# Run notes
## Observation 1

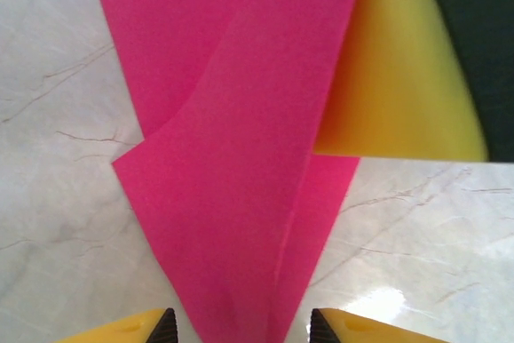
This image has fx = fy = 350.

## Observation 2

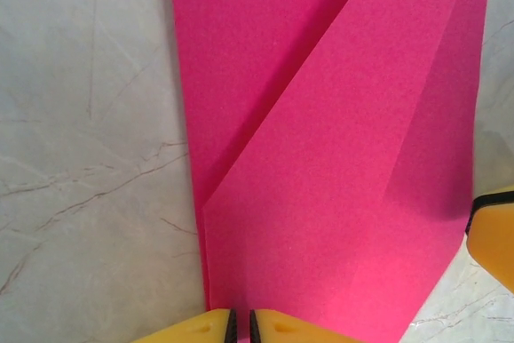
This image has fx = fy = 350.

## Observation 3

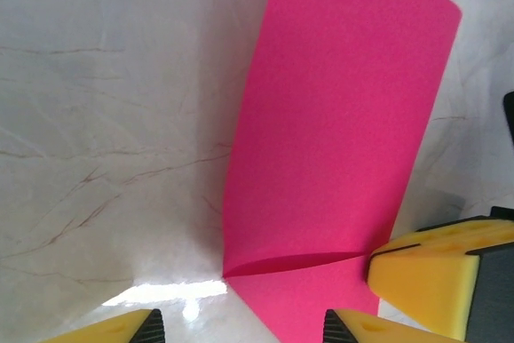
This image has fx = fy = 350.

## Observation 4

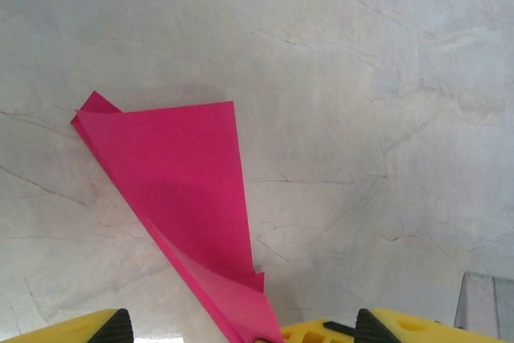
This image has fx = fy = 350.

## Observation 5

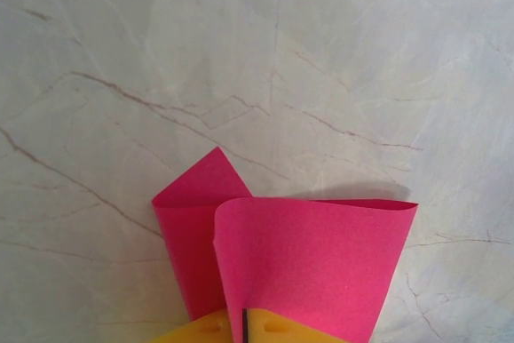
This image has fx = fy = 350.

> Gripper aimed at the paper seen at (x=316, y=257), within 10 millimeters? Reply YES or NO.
NO.
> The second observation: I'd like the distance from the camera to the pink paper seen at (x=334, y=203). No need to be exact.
Roughly 94 millimeters.
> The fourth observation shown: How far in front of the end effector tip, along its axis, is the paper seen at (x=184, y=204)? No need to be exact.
About 89 millimeters along the axis.
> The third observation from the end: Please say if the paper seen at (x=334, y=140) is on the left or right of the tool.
My answer: right.
